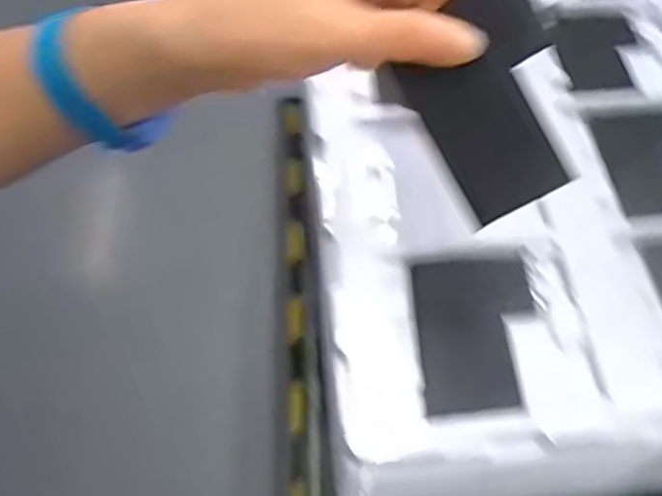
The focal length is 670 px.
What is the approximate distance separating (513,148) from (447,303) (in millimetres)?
123

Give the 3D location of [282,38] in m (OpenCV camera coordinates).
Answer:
(-0.019, -0.082, 0.262)

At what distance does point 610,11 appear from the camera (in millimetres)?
467

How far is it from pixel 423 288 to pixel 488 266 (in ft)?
0.120

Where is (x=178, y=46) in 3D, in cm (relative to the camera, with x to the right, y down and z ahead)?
(-6.1, -8.1, 27.3)

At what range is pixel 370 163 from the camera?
1.311 feet

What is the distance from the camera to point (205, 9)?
26.7 centimetres

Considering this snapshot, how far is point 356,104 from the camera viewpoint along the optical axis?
404mm

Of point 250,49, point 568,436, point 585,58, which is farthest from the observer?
point 585,58

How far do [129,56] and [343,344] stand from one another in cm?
16.0

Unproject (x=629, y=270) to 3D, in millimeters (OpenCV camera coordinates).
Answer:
(160, 12, 351)

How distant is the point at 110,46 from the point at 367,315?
0.554 feet

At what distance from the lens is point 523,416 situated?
0.297m

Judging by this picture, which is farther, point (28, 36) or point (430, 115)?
point (430, 115)

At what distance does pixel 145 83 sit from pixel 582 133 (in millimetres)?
262

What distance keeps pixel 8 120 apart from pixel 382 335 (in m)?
0.204

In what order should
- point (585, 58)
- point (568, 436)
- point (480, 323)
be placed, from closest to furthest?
1. point (568, 436)
2. point (480, 323)
3. point (585, 58)

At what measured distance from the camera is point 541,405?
0.990 feet

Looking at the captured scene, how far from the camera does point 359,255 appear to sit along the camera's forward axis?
14.06 inches

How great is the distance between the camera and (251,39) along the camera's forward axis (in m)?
0.263

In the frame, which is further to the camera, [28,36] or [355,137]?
[355,137]

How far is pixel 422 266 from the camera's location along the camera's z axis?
1.161 ft

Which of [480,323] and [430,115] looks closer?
[480,323]
